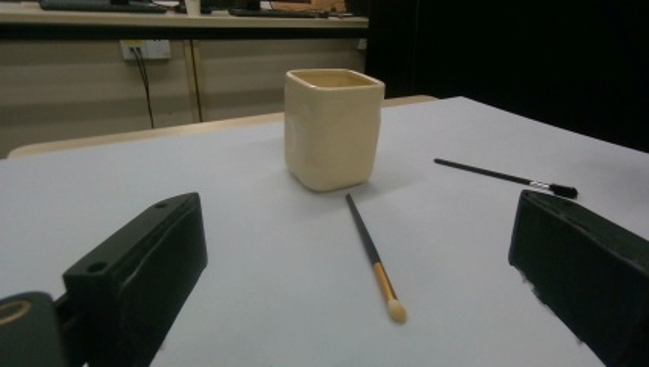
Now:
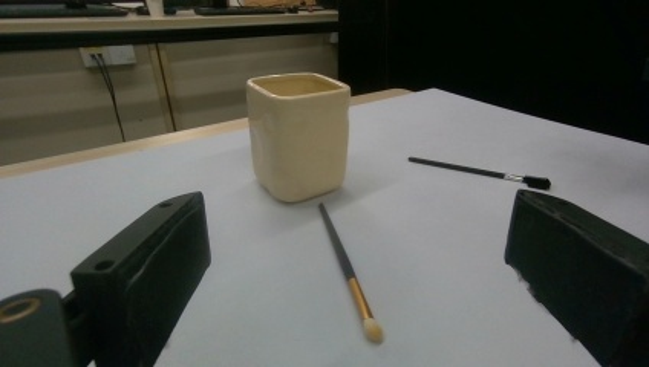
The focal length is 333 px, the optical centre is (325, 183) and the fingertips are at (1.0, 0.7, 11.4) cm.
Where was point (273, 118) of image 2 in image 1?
[309, 108]
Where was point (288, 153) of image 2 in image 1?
[321, 143]
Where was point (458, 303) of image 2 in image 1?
[480, 294]
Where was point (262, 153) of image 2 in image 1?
[295, 142]
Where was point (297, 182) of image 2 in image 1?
[327, 172]
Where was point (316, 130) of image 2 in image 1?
[349, 123]
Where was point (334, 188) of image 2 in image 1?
[361, 182]
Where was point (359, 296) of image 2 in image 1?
[384, 280]
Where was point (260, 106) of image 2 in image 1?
[298, 96]
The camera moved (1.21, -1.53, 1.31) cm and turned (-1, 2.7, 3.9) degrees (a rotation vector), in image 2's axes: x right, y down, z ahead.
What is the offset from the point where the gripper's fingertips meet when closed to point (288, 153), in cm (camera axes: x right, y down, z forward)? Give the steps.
Match in image 1: (321, 143)
Lens distortion: small
With the camera's turn undone = (321, 143) rotated by (1, -2.7, -3.9) degrees = (302, 138)
Shift in y = 138 - 153 = -15 px
Pixels from centre = 138 - 183 = -45 px
Depth = (focal length × move down - pixels from centre × move ahead) / shift = (333 × (-1.53) - (-45) × 1.31) / (-15) = (-509.49 - (-58.95)) / (-15) = -450.54 / (-15) = 30.0 cm
Right of the camera = (x - centre x) × depth / focal length = (288 - 325) × 30.0 / 333 = -3.3 cm
Down from the camera = (y - centre y) × depth / focal length = (153 - 183) × 30.0 / 333 = -2.7 cm
Offset = (right, down, depth) - fingertips = (-3.3, -2.7, 30.0) - (1.0, 0.7, 11.4) = (-4.3, -3.4, 18.6) cm
Between the fingers? no
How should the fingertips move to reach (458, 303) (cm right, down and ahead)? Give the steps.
Match in image 1: (480, 294)
Lens distortion: small
With the camera's turn undone = (480, 294) rotated by (1, -2.7, -3.9) degrees = (467, 275)
Shift in y = 275 - 303 = -28 px
Pixels from centre = 275 - 183 = 92 px
Depth = (focal length × move down - pixels from centre × move ahead) / shift = (333 × (-1.53) - 92 × 1.31) / (-28) = (-509.49 - 120.52) / (-28) = -630.01 / (-28) = 22.5 cm
Right of the camera = (x - centre x) × depth / focal length = (458 - 325) × 22.5 / 333 = 9.0 cm
Down from the camera = (y - centre y) × depth / focal length = (303 - 183) × 22.5 / 333 = 8.1 cm
Offset = (right, down, depth) - fingertips = (9.0, 8.1, 22.5) - (1.0, 0.7, 11.4) = (8.0, 7.4, 11.1) cm
Between the fingers? no
